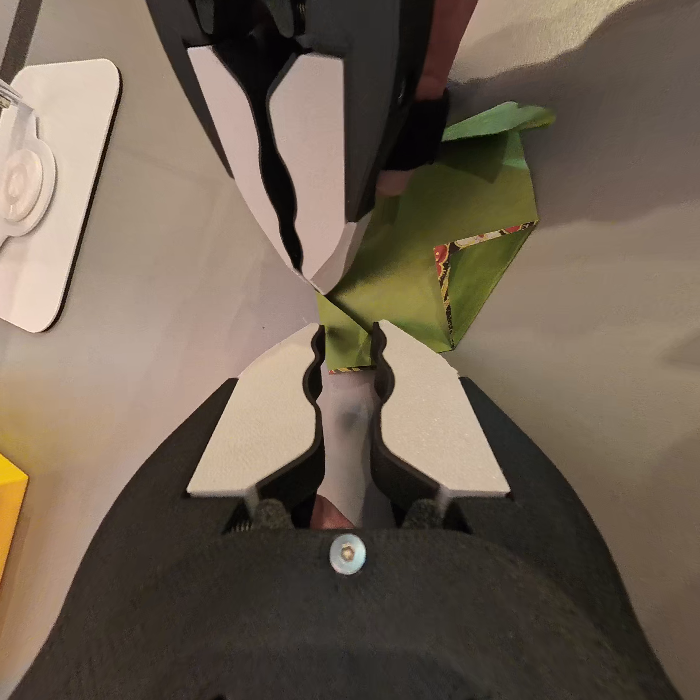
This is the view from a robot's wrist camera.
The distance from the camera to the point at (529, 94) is 131 mm.
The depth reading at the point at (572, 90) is 126 mm.
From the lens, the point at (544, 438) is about 120 mm away.
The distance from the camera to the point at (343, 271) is 129 mm.
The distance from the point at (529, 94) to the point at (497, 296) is 92 mm.
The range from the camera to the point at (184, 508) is 59 mm.
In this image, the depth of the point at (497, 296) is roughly 130 mm.
